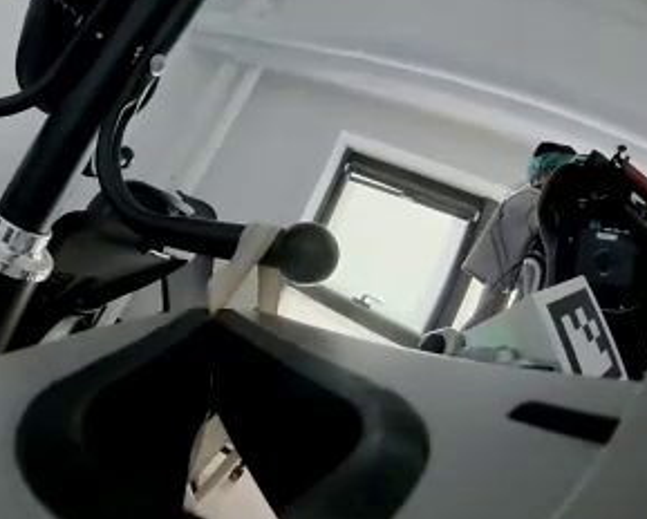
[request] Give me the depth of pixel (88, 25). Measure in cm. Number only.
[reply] 11.4
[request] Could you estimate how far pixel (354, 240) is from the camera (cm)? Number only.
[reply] 217.4
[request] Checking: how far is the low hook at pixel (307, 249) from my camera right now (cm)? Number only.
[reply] 12.8
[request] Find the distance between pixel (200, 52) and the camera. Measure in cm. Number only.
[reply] 178.0
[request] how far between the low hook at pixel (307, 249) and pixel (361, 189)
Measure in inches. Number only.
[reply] 83.4
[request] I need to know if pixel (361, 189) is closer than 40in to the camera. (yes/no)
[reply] No
